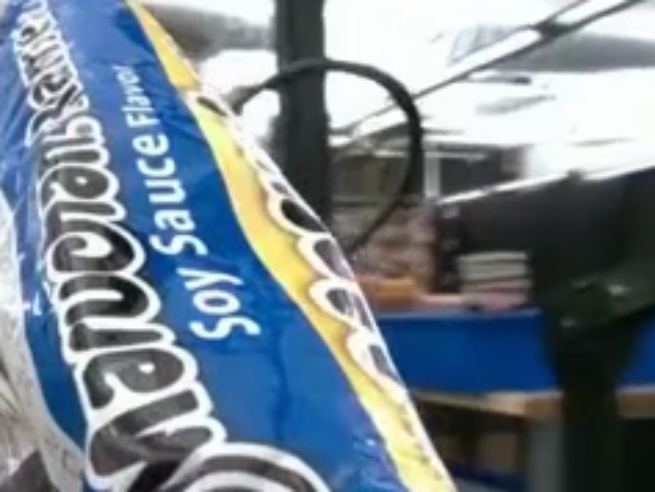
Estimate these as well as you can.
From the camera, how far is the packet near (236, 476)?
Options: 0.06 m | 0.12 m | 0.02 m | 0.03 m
0.06 m
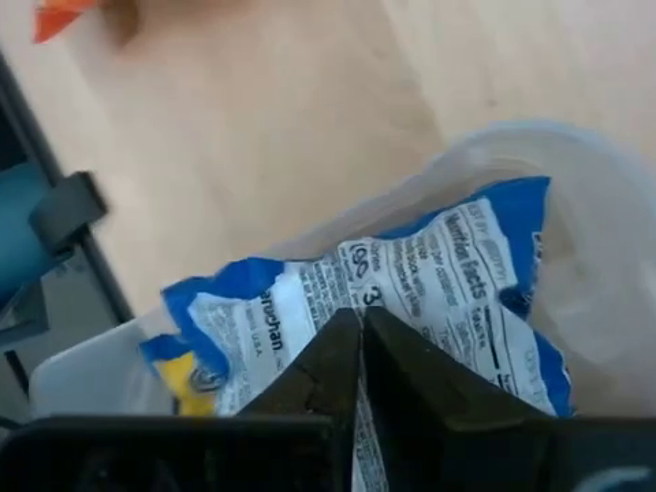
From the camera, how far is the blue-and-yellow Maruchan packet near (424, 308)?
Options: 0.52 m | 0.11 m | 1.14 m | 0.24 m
0.11 m
